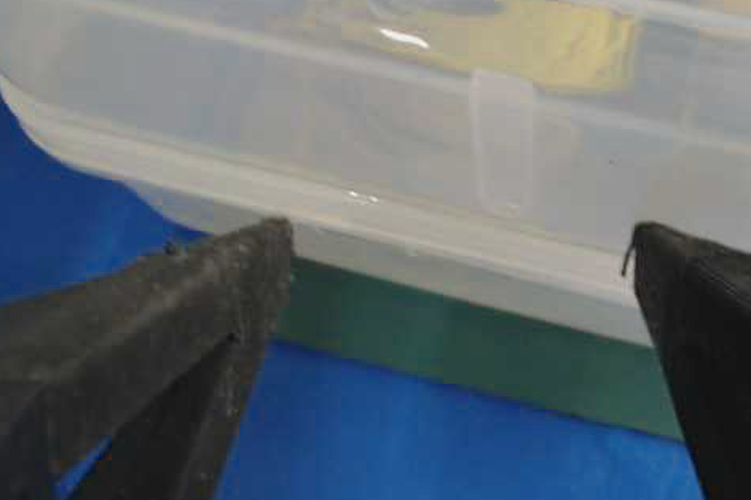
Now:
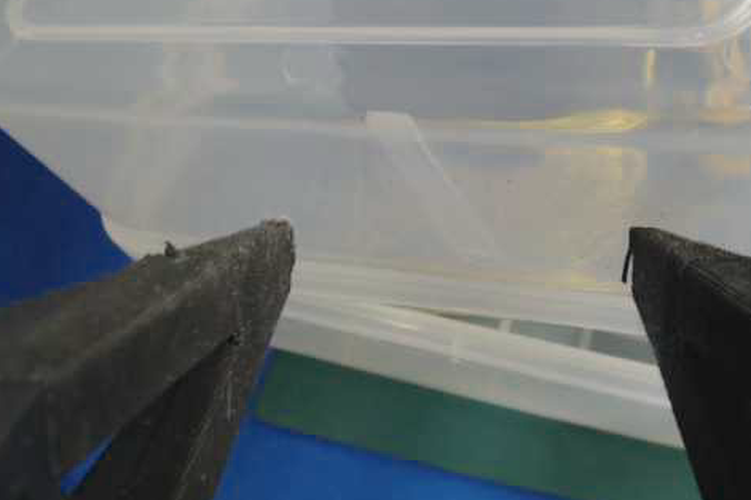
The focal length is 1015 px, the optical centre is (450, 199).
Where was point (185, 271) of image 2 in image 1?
on the gripper
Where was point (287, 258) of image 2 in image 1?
on the gripper
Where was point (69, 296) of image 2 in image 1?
on the gripper
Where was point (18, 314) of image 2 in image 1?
on the gripper
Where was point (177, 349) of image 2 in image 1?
on the gripper
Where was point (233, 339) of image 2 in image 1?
on the gripper
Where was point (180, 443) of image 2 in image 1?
on the gripper
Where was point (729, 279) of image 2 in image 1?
on the gripper
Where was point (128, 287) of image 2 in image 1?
on the gripper
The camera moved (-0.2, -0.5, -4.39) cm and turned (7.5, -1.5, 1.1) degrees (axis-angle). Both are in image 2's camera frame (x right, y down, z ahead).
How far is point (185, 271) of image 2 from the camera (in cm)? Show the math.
Match in image 1: it moves with the camera, so can't triangulate
Estimated depth ≈ 12.8 cm
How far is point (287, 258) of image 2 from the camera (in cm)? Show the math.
Match in image 1: it moves with the camera, so can't triangulate
Estimated depth ≈ 16.2 cm
